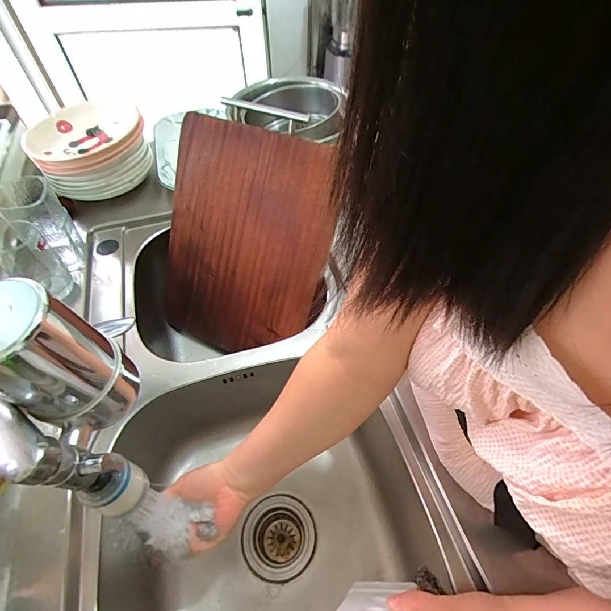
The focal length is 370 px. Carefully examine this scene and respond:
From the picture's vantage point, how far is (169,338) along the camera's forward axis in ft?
2.440

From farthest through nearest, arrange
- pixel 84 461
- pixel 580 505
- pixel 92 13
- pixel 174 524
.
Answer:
pixel 92 13
pixel 174 524
pixel 84 461
pixel 580 505

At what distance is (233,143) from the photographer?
1.907 ft

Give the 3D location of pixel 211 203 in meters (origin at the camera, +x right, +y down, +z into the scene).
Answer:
(-0.162, -0.176, 0.634)

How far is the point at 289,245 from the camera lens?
0.595m

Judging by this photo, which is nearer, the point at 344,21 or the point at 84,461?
the point at 84,461

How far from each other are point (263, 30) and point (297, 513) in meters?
1.523

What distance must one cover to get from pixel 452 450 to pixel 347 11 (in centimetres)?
169.7

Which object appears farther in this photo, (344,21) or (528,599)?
(344,21)

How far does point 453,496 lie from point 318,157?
1.571ft

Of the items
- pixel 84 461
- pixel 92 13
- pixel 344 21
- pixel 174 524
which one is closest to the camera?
pixel 84 461

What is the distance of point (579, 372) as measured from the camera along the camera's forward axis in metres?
0.180

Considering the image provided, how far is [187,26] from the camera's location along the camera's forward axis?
1254mm

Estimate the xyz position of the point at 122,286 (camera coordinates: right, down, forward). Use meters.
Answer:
(-0.322, -0.034, 0.649)

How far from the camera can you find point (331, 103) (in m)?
0.727

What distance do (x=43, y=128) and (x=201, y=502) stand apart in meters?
0.742

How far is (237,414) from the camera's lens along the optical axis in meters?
0.632

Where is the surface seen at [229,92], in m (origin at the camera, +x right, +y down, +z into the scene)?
(-0.392, -1.095, 1.891)

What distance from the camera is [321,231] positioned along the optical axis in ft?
1.862

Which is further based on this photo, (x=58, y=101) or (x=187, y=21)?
(x=58, y=101)

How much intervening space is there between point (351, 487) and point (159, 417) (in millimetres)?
320

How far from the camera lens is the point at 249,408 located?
0.636 m

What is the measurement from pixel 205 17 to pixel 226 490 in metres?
1.409
